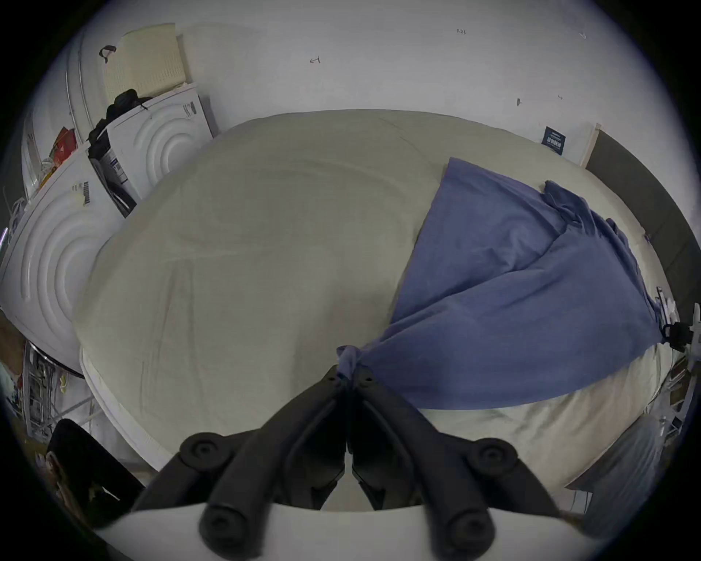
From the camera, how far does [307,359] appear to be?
14.8 centimetres

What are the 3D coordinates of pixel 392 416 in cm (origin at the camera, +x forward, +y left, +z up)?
(6.5, -1.5, -5.0)

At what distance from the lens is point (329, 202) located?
0.25 meters

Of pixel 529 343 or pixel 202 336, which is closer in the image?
pixel 529 343

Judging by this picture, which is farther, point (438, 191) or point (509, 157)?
point (509, 157)

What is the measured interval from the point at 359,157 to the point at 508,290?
31.7cm

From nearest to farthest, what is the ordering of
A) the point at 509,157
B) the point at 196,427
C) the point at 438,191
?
the point at 196,427 < the point at 438,191 < the point at 509,157

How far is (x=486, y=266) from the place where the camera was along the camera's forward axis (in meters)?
0.18

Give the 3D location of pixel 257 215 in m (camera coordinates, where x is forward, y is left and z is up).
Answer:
(0.251, 0.126, 0.088)

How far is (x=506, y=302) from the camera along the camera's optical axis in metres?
0.15

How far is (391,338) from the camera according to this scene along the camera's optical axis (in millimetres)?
139

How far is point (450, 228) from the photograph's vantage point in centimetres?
21.0

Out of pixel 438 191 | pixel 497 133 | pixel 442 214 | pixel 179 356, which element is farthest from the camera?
pixel 497 133

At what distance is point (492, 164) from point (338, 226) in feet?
1.26

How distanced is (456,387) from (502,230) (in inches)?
7.61

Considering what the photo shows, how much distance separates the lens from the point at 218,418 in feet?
0.40

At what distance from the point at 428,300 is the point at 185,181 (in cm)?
62.3

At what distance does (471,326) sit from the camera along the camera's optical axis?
143mm

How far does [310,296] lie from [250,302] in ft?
0.19

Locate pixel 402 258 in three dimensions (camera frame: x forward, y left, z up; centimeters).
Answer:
(19.4, -5.0, 2.2)

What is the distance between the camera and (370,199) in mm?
249

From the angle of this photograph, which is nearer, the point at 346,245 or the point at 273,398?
the point at 273,398

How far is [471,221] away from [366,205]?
0.425ft
